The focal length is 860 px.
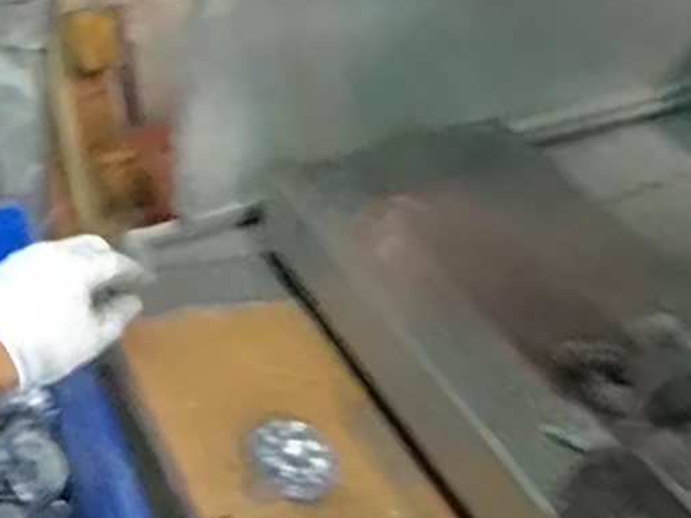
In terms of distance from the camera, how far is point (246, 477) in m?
0.594

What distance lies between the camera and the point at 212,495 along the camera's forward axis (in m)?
0.575

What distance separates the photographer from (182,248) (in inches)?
30.85

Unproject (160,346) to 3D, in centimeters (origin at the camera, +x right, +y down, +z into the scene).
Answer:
(-14.2, 6.7, 65.1)

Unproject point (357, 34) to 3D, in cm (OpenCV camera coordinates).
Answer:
(0.8, -20.7, 80.1)

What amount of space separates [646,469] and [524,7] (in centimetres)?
54.9

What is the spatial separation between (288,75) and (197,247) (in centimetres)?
17.9

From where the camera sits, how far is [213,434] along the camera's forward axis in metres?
0.610

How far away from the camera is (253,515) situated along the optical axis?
58.2 centimetres

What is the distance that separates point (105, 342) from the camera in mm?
526

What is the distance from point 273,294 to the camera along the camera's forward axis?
0.763 m

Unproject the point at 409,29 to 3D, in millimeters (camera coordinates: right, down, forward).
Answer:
(56, -220, 840)

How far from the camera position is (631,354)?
24.83 inches

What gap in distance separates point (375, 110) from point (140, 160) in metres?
0.747

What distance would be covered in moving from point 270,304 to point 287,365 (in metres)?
0.070

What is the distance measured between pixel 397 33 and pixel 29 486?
550 mm

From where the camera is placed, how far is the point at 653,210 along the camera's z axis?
102.3 centimetres

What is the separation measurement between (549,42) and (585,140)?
6.29 inches
